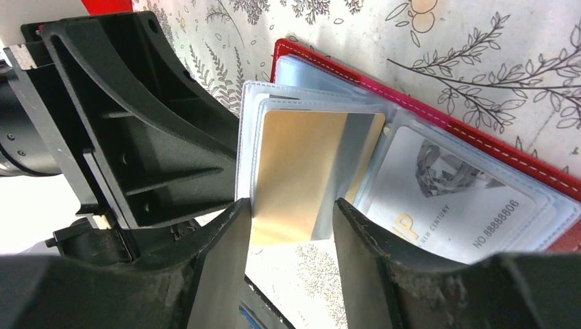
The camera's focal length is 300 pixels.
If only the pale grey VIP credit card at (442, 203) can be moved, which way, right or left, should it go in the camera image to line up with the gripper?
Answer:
Left
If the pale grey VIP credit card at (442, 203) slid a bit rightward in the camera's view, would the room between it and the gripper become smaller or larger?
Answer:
Larger
